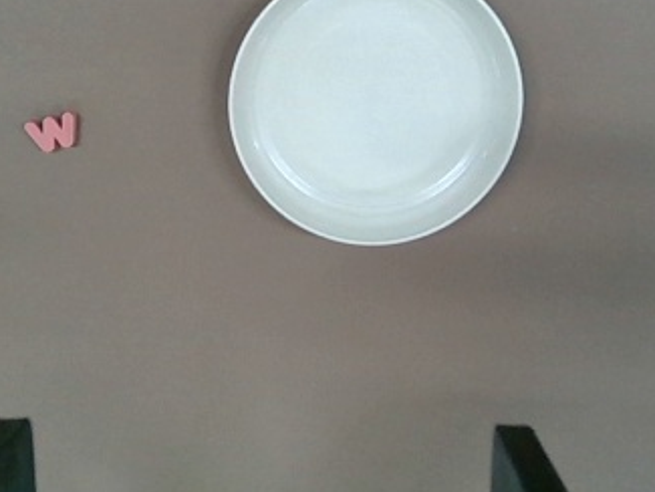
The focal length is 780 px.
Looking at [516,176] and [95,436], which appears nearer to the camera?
[516,176]

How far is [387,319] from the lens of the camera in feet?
1.986

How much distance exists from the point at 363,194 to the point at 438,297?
0.102 metres

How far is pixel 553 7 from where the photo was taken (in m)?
0.516

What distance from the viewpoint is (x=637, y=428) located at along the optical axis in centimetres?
64.6

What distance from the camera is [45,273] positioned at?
1.927 feet

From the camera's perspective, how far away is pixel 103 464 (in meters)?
0.654

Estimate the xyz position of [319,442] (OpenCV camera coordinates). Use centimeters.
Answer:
(-0.7, 15.6, 64.8)

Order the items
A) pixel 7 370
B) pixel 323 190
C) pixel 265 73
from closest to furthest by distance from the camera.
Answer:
pixel 265 73 < pixel 323 190 < pixel 7 370

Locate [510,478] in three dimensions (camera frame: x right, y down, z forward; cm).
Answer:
(3.1, 3.9, 13.7)

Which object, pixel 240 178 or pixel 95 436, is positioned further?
pixel 95 436

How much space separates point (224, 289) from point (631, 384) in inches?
12.90

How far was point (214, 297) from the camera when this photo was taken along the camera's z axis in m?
0.597

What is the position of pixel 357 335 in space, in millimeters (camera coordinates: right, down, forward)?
(23, 67, 611)

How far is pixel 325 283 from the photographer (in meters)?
0.593

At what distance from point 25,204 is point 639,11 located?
455mm

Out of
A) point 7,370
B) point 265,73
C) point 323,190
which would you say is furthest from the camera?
point 7,370

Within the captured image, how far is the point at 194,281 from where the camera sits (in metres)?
0.591

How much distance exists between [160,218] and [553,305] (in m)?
0.302

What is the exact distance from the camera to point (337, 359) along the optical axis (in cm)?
61.9

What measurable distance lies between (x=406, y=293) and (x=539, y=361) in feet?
0.397

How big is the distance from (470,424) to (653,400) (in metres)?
0.146

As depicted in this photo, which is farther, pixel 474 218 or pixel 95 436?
pixel 95 436
